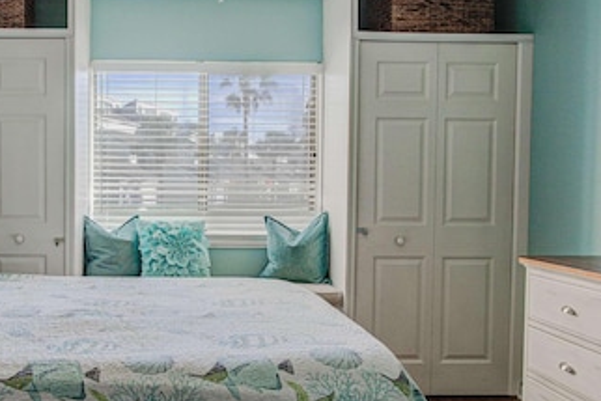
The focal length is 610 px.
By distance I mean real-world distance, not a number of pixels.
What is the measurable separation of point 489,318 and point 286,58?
203 cm

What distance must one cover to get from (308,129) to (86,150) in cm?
148

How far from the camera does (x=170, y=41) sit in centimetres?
391

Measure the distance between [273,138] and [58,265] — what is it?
164cm

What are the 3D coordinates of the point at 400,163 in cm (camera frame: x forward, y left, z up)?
(370, -55, 21)

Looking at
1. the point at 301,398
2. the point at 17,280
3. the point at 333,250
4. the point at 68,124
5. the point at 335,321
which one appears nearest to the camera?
the point at 301,398

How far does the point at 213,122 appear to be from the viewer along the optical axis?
4008 millimetres

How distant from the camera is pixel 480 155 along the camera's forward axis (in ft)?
12.4

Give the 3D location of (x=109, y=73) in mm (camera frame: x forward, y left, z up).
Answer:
(3865, 1267, 844)

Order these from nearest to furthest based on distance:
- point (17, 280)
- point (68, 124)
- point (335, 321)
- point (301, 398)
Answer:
point (301, 398) → point (335, 321) → point (17, 280) → point (68, 124)

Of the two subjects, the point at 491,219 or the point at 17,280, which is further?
the point at 491,219

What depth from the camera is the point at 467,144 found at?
148 inches

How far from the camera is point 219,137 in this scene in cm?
402

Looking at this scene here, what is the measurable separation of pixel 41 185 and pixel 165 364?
2075 mm

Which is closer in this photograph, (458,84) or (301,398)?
(301,398)

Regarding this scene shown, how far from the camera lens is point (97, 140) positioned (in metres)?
3.85

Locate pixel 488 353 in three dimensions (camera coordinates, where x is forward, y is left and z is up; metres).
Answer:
(3.81, -1.06, -0.90)

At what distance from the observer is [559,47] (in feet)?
11.8

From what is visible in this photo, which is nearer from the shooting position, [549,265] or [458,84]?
[549,265]

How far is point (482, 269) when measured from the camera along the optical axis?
149 inches

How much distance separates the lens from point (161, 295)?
2.53 metres

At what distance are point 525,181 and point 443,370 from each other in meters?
1.19

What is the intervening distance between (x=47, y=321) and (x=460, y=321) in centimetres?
255
